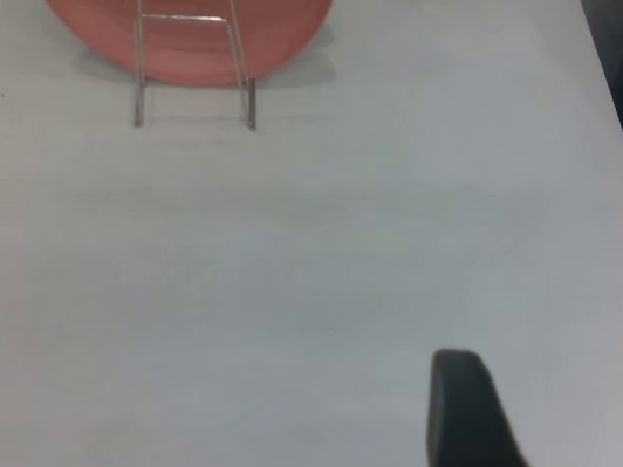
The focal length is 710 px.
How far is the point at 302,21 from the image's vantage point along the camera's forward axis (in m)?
0.53

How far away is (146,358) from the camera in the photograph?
0.44 meters

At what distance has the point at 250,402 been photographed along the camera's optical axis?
0.43 metres

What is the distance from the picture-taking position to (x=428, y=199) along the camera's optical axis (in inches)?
20.35

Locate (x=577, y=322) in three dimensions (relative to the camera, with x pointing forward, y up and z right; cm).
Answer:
(47.7, -5.9, 17.5)

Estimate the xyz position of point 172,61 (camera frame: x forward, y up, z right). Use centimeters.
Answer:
(54.3, 13.2, -10.6)

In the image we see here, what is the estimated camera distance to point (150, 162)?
515 millimetres

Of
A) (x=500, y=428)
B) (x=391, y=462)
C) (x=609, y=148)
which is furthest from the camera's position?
(x=609, y=148)

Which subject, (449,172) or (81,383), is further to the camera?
(449,172)

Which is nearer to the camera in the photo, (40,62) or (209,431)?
(209,431)

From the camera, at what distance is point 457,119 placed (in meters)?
0.56

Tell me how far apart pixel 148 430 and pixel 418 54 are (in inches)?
14.26

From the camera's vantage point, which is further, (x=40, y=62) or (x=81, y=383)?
(x=40, y=62)

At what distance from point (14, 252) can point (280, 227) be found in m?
0.18

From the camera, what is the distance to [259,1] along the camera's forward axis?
1.784 feet

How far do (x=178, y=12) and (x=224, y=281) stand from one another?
8.67 inches

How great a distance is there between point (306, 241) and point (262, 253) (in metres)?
0.03

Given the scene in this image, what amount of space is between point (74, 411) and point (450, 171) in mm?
306

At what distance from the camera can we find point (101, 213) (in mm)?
491

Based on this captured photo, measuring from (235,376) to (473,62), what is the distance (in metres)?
0.33

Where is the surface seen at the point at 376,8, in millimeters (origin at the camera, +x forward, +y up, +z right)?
(611, 193, 55)

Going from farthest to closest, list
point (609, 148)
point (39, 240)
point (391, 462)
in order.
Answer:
1. point (609, 148)
2. point (39, 240)
3. point (391, 462)

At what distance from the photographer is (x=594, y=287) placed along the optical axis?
0.49 meters
